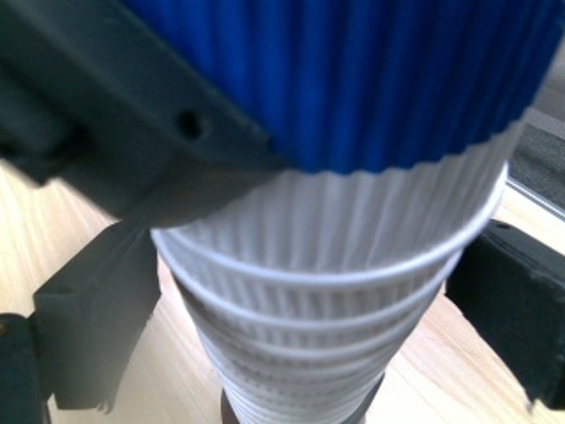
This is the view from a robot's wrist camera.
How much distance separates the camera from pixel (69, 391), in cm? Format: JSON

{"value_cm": 6.5}

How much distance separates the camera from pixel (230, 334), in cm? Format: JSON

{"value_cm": 7.5}

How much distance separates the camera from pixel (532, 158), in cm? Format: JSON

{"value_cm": 137.0}

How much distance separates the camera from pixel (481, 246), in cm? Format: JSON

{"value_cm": 8.6}

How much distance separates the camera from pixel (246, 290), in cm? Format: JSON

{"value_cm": 7.3}

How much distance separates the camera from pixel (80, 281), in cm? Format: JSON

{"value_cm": 6.4}

